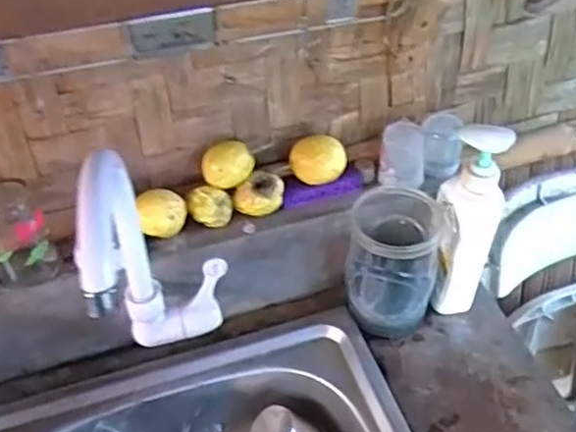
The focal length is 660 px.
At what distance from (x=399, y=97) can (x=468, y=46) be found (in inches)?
3.87

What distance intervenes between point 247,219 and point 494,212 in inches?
10.52

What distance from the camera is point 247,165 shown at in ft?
2.377

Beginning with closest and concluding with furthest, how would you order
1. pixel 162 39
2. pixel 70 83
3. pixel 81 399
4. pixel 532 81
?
pixel 162 39, pixel 70 83, pixel 81 399, pixel 532 81

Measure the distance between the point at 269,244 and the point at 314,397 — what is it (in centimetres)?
18.1

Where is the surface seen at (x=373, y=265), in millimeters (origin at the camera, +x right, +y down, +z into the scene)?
(92, 53, 713)

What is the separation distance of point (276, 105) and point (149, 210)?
7.29 inches

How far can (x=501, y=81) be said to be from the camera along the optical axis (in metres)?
0.825

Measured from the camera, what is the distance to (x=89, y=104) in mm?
671

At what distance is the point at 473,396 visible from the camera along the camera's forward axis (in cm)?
70.7

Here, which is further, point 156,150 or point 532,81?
point 532,81

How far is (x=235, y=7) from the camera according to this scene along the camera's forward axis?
46.3 centimetres

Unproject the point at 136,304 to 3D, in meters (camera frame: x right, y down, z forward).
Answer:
(-0.148, 0.087, 0.646)

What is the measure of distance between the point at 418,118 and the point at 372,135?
0.199 ft

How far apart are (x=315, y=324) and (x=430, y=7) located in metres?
0.368

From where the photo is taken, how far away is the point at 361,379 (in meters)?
0.721

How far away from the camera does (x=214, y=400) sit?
720mm

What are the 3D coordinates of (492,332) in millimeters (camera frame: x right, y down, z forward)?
(234, 133, 758)

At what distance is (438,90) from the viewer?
790 millimetres

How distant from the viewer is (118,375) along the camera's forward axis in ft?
2.459

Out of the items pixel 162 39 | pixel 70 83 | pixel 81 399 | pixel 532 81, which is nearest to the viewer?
pixel 162 39

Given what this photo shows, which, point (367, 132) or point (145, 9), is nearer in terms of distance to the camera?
point (145, 9)
